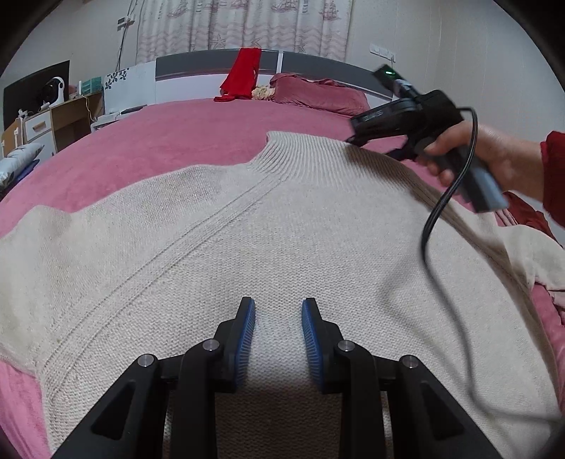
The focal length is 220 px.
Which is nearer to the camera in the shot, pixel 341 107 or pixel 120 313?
pixel 120 313

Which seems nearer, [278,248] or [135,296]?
[135,296]

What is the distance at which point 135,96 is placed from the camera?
1.103m

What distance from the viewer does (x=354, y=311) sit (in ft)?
0.379

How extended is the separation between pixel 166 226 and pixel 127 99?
1.823 metres

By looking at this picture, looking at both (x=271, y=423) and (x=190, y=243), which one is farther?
(x=190, y=243)

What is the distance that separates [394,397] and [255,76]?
5.365 feet

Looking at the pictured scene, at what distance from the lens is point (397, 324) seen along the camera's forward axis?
0.110 metres

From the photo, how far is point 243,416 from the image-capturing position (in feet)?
0.230

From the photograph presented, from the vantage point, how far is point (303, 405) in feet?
0.248

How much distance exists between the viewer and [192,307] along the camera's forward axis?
10.9cm

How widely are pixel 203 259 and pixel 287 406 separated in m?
0.099

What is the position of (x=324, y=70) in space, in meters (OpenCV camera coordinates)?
(0.354, -1.302, 1.211)

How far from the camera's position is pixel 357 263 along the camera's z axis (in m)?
0.143

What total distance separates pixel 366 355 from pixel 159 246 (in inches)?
5.54

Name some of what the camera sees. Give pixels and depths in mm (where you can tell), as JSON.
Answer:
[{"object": "wooden desk", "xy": [60, 124]}, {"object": "pink pillow", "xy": [318, 94], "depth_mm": 1177}, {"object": "pink bedspread", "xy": [184, 127]}, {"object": "cream knit sweater", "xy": [268, 226], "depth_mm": 162}, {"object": "red garment", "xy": [244, 74], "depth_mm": 1122}, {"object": "black cable", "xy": [434, 215]}]

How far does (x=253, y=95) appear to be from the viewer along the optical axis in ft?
3.893

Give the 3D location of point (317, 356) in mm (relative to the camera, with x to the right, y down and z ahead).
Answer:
(15, 42, 73)
